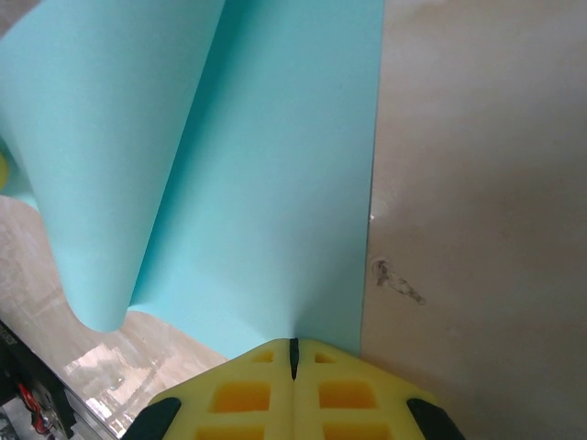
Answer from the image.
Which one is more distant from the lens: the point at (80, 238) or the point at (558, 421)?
From the camera's viewpoint, the farther of the point at (80, 238) and the point at (558, 421) is the point at (80, 238).
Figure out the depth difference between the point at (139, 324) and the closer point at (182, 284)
Compared with the point at (182, 284), the point at (139, 324) is farther from the lens by 3.8 cm.
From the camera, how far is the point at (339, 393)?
The point at (339, 393) is at a depth of 7.2 cm.
